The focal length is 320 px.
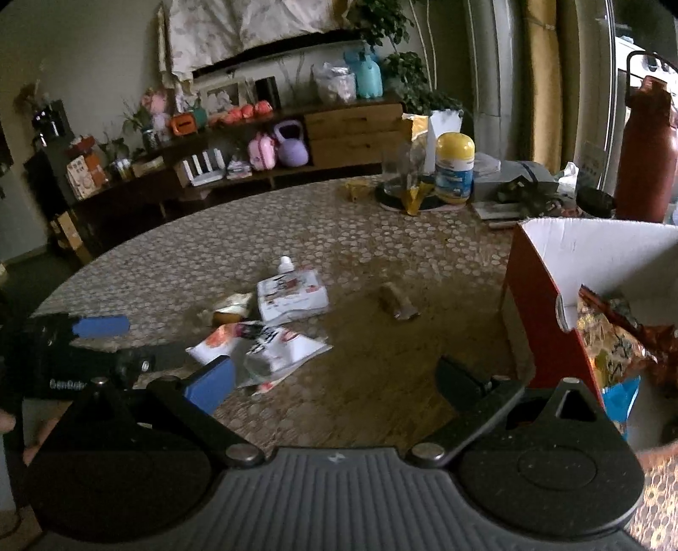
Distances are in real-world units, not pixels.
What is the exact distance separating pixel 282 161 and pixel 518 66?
1.336 m

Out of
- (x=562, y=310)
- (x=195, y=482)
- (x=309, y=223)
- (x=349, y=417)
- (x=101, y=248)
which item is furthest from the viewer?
(x=101, y=248)

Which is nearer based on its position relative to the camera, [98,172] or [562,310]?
[562,310]

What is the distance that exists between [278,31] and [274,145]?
2.162 ft

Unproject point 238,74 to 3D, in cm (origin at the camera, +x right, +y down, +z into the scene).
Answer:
(-59.1, -125.9, 155.4)

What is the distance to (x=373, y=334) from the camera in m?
0.308

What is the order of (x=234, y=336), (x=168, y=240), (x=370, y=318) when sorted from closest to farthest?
(x=234, y=336) < (x=370, y=318) < (x=168, y=240)

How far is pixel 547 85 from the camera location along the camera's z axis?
3.216 feet

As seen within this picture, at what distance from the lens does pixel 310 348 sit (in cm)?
26.6

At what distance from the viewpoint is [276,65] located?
151.8cm

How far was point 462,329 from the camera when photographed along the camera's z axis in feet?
0.964

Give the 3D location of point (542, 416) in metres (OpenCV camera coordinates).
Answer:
(0.050, 0.032, 0.060)

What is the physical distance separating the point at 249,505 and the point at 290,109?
184.7cm

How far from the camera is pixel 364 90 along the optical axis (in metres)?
1.404

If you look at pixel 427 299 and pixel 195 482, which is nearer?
pixel 195 482

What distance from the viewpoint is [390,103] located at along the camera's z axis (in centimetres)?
135.0

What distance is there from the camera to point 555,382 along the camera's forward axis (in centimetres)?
16.0

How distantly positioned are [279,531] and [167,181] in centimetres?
207.5

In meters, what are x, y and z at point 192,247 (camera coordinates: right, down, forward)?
(-0.250, -0.062, 0.511)

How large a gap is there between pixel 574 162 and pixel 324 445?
157.4 centimetres

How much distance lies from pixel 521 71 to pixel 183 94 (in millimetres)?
1846

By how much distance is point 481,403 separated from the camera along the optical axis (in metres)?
0.073

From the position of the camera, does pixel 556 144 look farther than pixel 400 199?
Yes
